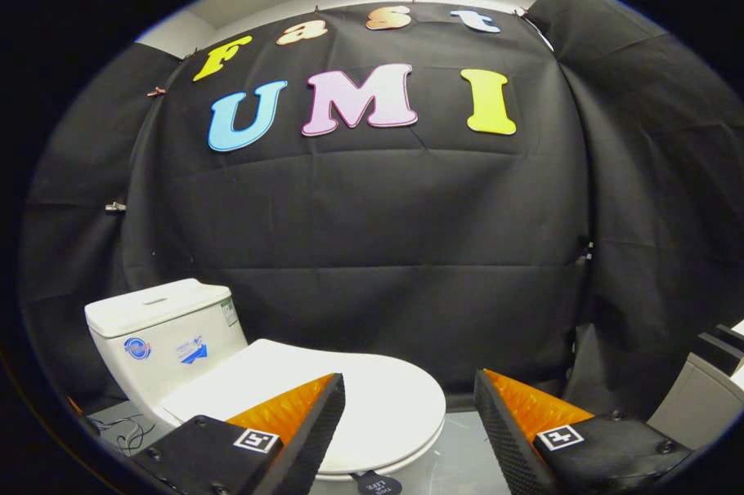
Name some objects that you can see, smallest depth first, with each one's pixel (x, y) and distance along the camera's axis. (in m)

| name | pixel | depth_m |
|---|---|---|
| blue letter U | [222, 137] | 0.666 |
| yellow letter I | [490, 115] | 0.692 |
| black curtain | [449, 243] | 0.753 |

